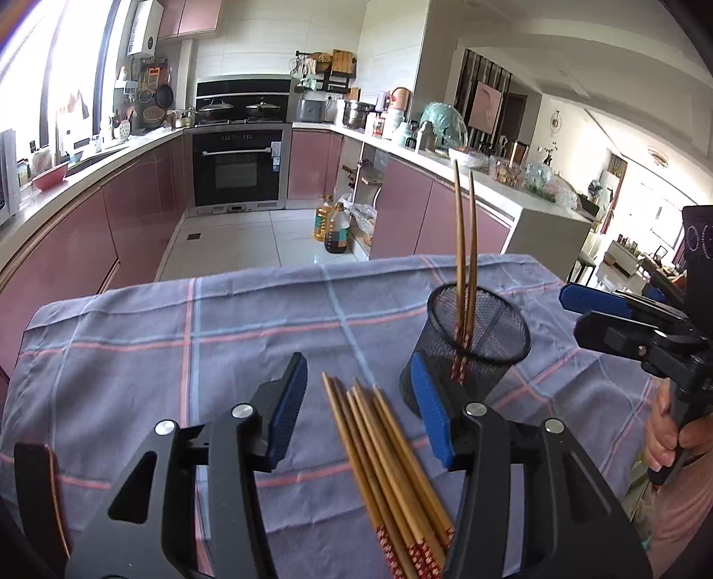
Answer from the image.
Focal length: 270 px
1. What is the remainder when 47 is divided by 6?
The remainder is 5.
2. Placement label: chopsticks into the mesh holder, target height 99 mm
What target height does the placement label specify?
99 mm
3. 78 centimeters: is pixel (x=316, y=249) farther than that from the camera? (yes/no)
Yes.
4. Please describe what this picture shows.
A gripper with blue-padded jaws is positioned over a cloth-covered surface holding several wooden chopsticks and a black mesh holder, with a kitchen in the background.
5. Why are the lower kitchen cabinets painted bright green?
They are pink, not green.
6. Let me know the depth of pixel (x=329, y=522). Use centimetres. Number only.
13.4
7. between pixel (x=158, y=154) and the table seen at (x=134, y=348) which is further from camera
pixel (x=158, y=154)
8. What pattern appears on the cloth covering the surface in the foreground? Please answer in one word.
Plaid
